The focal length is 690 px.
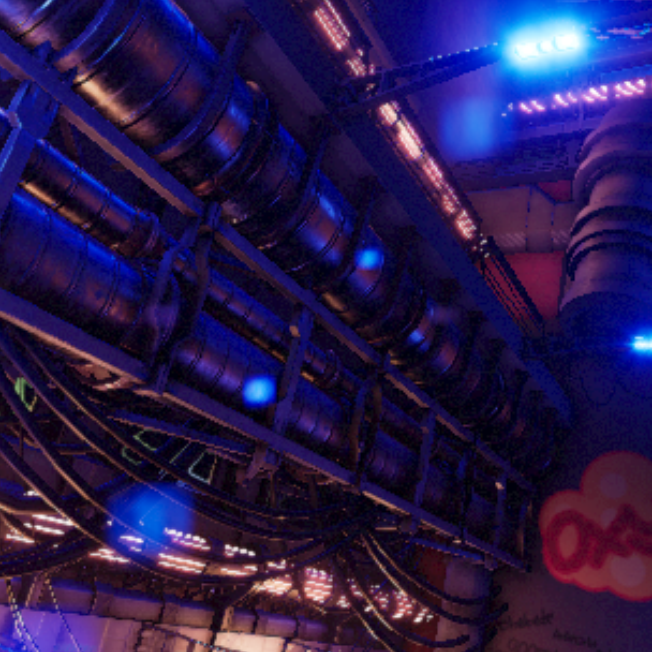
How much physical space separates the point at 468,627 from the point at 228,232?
1447cm

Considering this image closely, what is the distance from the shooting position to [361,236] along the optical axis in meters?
10.6

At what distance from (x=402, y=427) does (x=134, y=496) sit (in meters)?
7.82

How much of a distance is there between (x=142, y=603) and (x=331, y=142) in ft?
31.4

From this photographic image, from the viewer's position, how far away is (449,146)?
109 feet

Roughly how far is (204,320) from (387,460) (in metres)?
5.57

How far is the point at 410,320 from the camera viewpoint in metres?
12.3

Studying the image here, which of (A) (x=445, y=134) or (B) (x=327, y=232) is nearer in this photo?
(B) (x=327, y=232)

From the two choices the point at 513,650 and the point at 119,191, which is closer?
the point at 119,191

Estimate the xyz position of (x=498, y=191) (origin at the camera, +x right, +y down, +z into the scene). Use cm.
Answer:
(702, -549, 2790)

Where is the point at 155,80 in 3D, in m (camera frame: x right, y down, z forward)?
(-1.86, -2.69, 7.43)

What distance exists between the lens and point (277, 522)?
12815 millimetres

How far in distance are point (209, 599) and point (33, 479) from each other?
9091 millimetres

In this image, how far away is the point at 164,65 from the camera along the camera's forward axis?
742 centimetres

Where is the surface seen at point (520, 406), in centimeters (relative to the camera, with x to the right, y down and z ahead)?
(482, 198, 1711)

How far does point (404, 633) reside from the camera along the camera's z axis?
1535cm

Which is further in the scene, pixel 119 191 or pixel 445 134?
pixel 445 134

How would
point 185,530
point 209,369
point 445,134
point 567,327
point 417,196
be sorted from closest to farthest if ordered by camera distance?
point 209,369 < point 417,196 < point 185,530 < point 567,327 < point 445,134

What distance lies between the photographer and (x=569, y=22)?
40.3 m

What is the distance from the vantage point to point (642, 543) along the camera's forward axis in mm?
18909

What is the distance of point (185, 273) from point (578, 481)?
15.2 m

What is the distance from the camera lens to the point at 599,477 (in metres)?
20.2

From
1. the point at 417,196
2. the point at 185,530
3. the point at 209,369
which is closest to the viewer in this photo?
the point at 209,369
